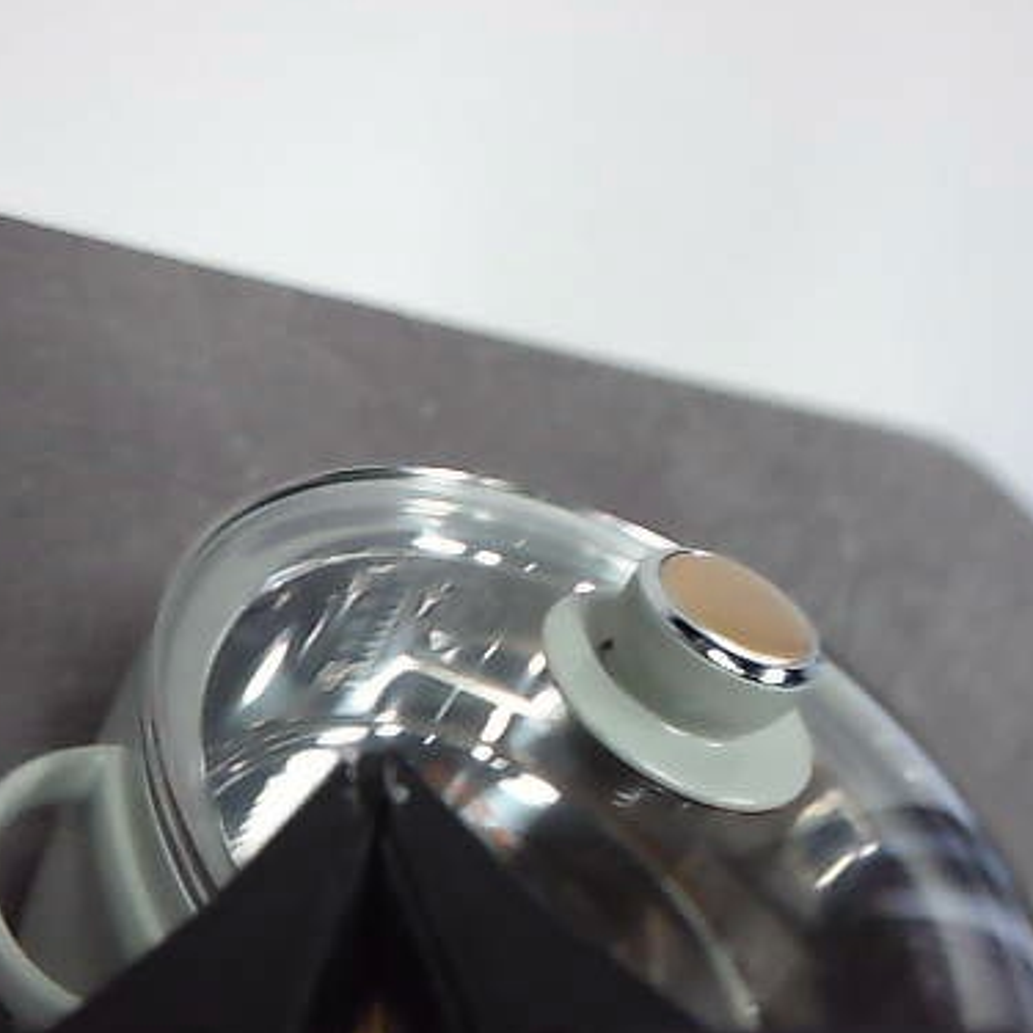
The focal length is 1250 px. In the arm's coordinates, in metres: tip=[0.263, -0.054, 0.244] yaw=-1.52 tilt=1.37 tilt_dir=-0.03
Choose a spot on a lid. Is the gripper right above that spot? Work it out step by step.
Lid: pixel (612, 698)
Going straight down, the gripper lands: below the image
Gap right in the image: about 0.082 m
Gap up in the image: about 0.121 m
Image right, in the arm's axes = (cos(yaw), sin(yaw)) = (cos(-1.52), sin(-1.52)) = (0.051, -0.999)
Image up, in the arm's axes = (-sin(yaw), cos(yaw)) = (0.999, 0.051)
Move = gap right * image right + gap up * image up = 0.082 * (0.051, -0.999) + 0.121 * (0.999, 0.051) = (0.125, -0.076) m
New position = tip + move = (0.263, -0.054) + (0.125, -0.076) = (0.388, -0.130) m
Distance to move = sqrt(0.125^2 + (-0.076)^2) = 0.146 m
Lined up (within 0.02 m)? 0.146 >= 0.02, so no
